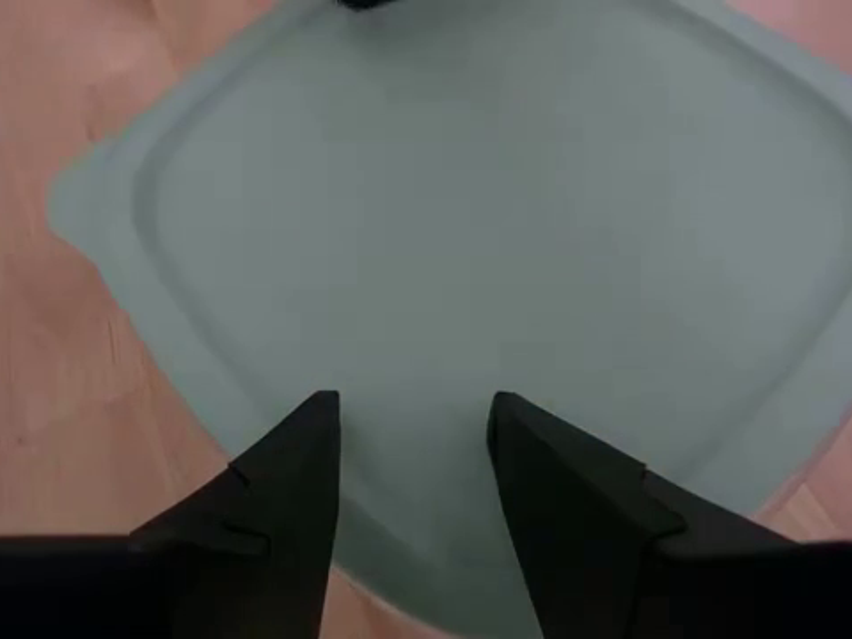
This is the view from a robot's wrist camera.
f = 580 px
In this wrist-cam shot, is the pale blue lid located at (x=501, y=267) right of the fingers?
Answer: Yes.
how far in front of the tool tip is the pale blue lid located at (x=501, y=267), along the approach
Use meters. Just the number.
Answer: 0.048
